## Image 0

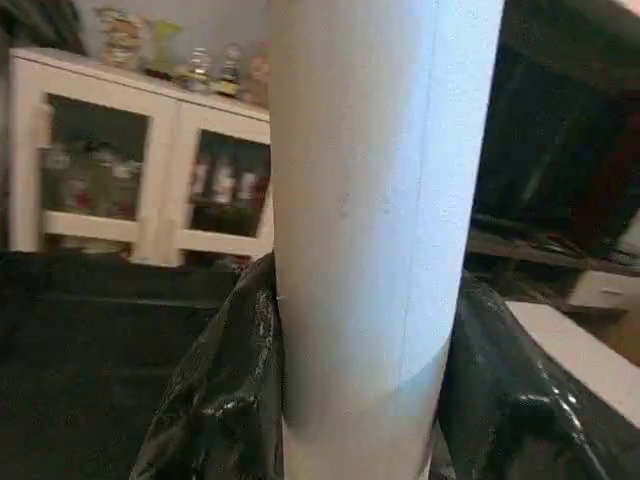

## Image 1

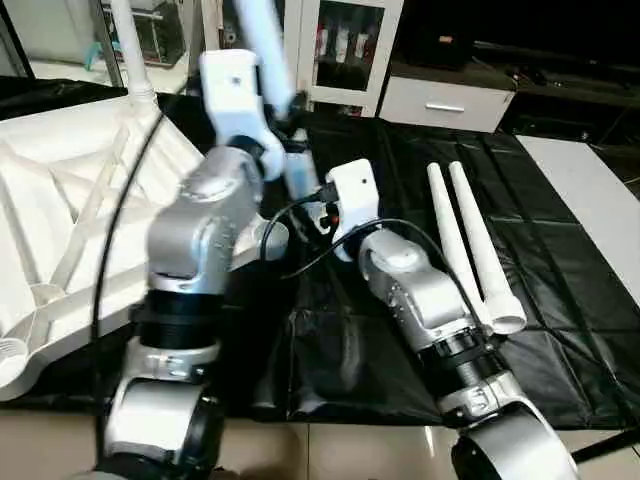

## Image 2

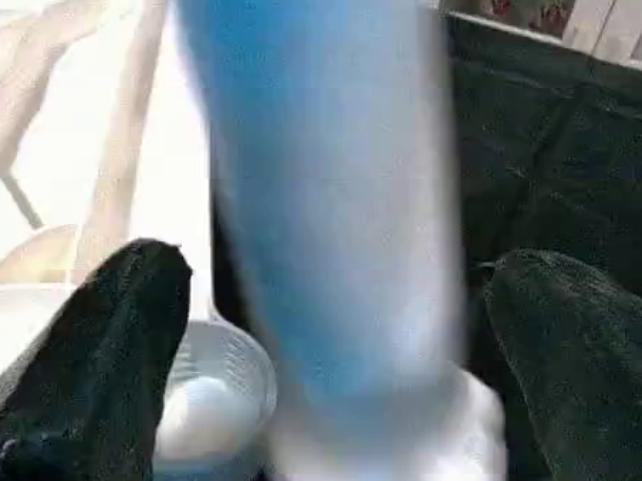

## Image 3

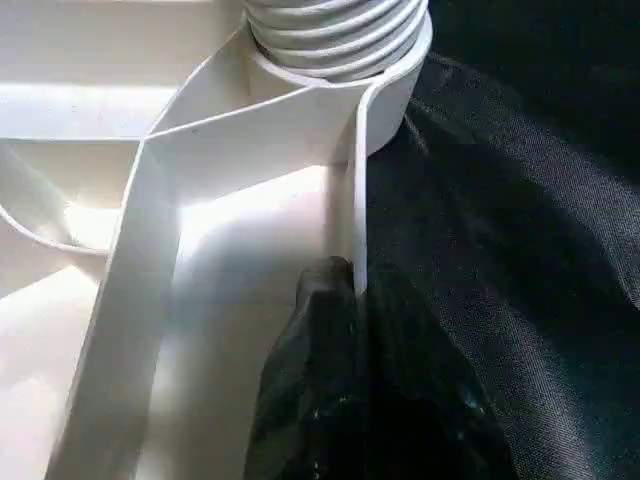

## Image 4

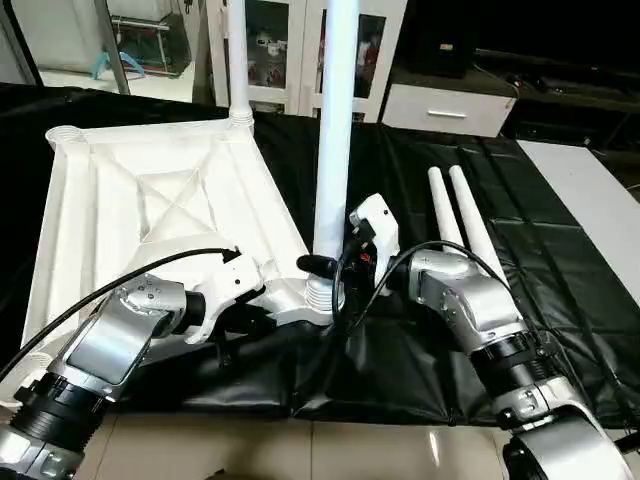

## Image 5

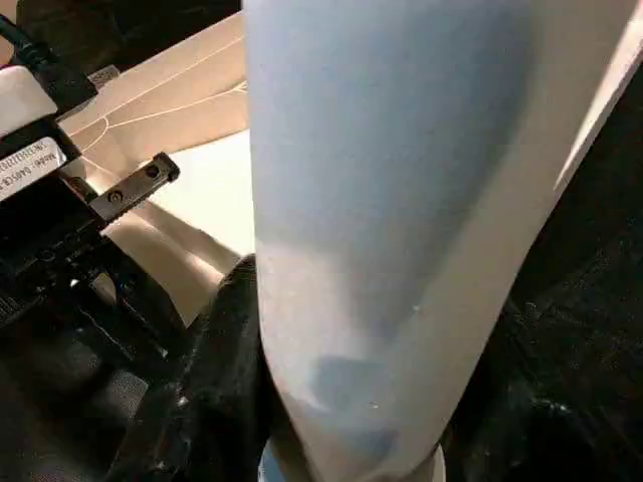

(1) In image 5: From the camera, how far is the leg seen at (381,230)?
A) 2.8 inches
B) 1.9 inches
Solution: B)
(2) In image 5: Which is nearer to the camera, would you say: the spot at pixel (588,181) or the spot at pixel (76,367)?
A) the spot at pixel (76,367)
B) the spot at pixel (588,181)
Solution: A)
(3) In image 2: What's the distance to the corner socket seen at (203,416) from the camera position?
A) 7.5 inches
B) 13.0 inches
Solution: A)
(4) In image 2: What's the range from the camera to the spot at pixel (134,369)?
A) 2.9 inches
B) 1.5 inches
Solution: A)
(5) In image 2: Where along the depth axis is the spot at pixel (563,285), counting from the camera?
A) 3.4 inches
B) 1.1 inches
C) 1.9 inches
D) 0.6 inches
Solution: A)
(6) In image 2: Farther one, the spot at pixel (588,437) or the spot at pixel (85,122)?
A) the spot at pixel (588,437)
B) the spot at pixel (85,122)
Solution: B)
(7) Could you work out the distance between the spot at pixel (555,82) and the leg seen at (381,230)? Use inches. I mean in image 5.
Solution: 1.0 inches
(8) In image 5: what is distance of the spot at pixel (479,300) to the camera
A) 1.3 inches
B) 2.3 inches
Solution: B)
